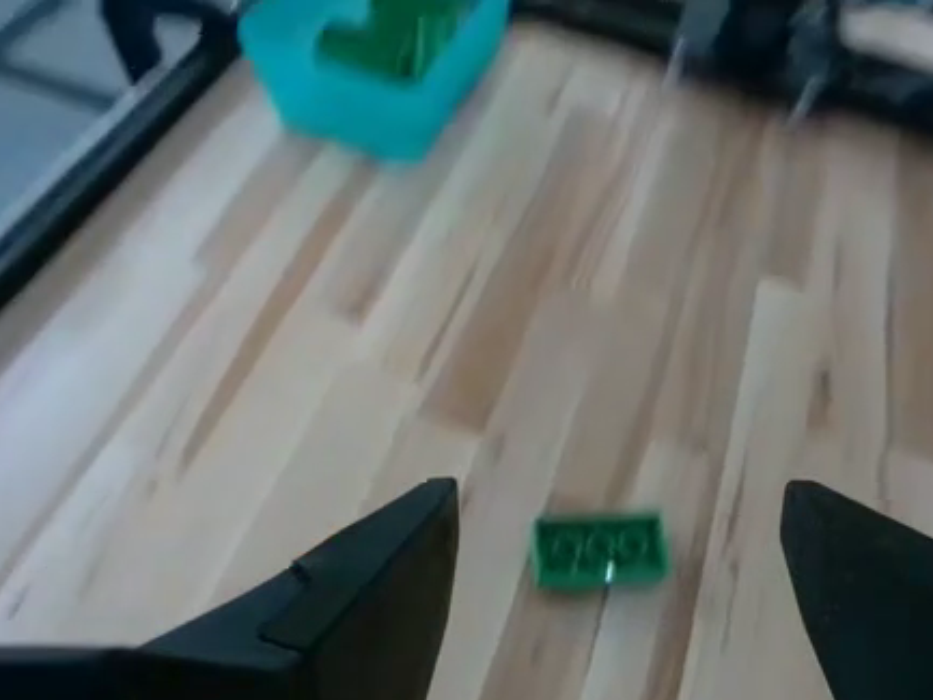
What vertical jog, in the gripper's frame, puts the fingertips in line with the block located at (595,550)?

13.4cm down.

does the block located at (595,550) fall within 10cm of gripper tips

Nope.

